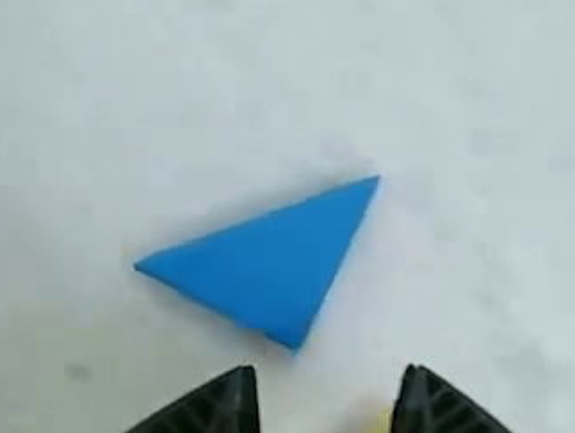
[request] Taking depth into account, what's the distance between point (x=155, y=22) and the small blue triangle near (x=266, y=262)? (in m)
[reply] 0.048
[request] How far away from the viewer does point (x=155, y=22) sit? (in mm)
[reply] 150
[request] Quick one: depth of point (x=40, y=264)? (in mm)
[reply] 158
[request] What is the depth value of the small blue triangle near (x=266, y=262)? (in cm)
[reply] 15.1
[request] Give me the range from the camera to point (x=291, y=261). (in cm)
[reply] 15.0
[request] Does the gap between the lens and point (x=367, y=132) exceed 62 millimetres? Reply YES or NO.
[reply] YES.
